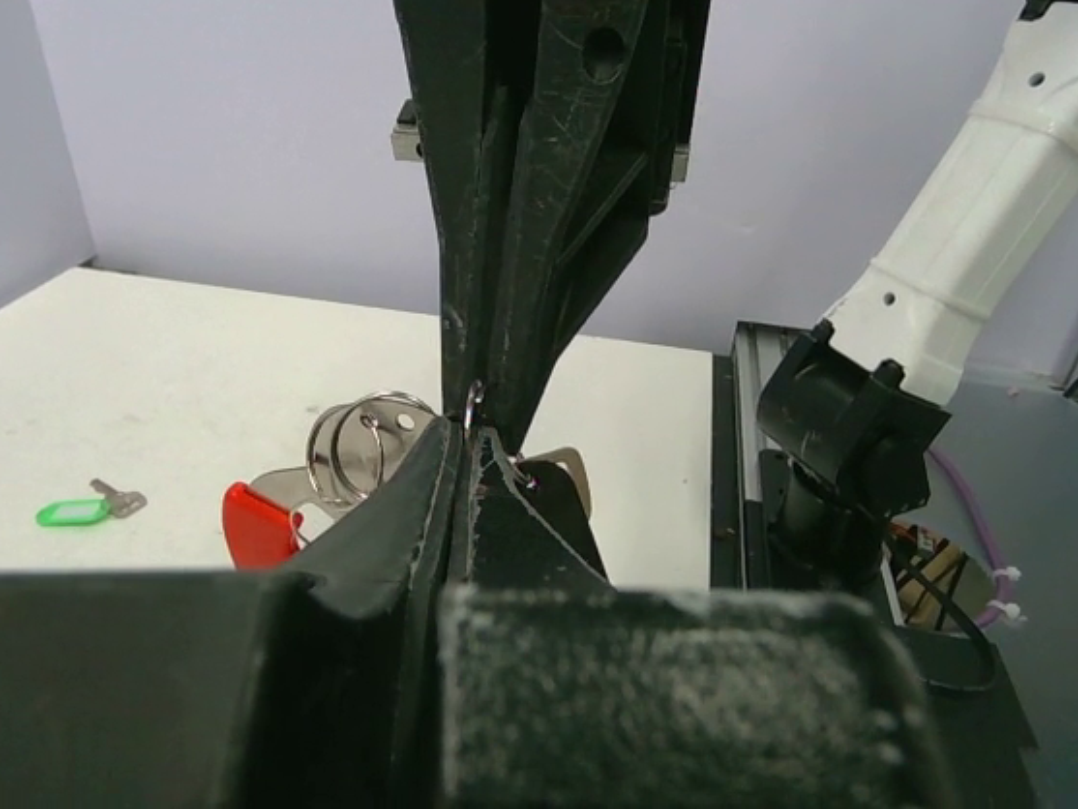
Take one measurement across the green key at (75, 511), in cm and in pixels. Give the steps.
Physical size ~ 4.8 cm
Endpoints: (39, 511), (109, 511)
Apparent size = 109 - 39 = 70 px
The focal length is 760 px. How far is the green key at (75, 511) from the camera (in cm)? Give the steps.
Distance = focal length * physical size / apparent size = 760 * 4.8 / 70 = 52.1 cm
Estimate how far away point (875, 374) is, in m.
0.389
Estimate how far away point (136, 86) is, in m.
0.779
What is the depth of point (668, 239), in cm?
72.1
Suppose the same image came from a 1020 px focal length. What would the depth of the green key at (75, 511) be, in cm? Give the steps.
Distance = focal length * physical size / apparent size = 1020 * 4.8 / 70 = 69.9 cm
